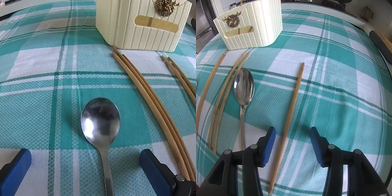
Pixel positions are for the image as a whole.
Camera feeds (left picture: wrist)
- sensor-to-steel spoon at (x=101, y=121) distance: 11.4 cm
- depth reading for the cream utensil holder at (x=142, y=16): 16.3 cm
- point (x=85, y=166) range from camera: 9.8 cm
